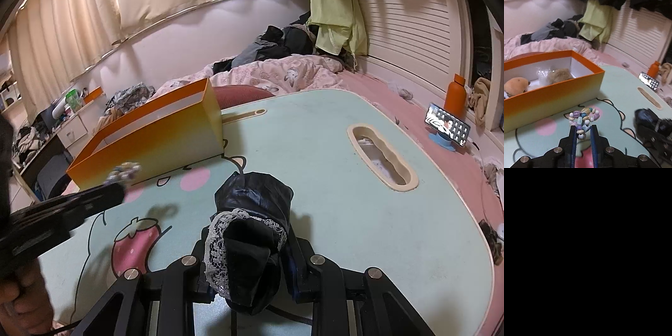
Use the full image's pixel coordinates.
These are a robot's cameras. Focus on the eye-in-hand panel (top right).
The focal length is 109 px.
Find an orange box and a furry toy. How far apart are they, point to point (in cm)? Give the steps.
Orange box: pixel (541, 100), depth ≈ 14.6 cm
Furry toy: pixel (559, 75), depth ≈ 21.4 cm
Gap across the image ≈ 5.1 cm
Depth gap = 21.4 - 14.6 = 6.8 cm
Distance = √(gap across the image² + depth gap²) = √(5.1² + 6.8²) = 8.5 cm
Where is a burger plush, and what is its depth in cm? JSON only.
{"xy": [517, 86], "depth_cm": 18.7}
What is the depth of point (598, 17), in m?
0.805
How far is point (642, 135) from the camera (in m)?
0.159
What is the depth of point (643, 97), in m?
0.270
